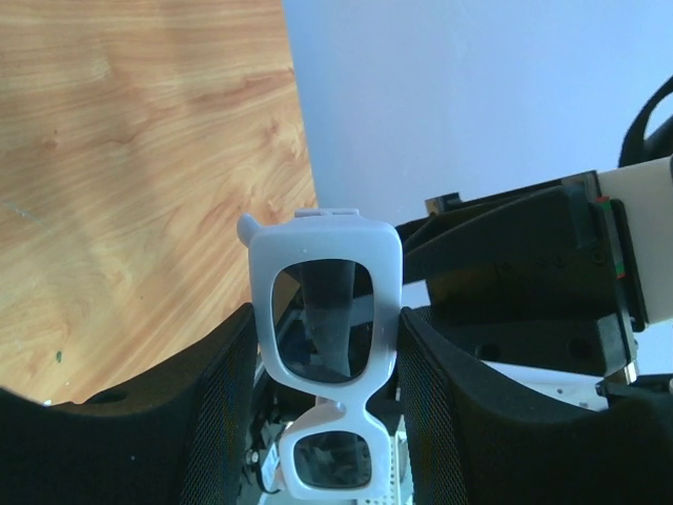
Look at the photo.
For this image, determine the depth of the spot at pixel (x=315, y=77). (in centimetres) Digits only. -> 63.8
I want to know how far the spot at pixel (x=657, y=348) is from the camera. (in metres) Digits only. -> 0.652
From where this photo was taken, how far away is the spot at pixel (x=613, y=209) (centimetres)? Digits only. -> 16.2
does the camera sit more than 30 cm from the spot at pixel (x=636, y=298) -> No
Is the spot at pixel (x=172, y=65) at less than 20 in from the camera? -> Yes
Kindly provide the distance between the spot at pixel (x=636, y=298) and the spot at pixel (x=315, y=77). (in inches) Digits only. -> 22.1
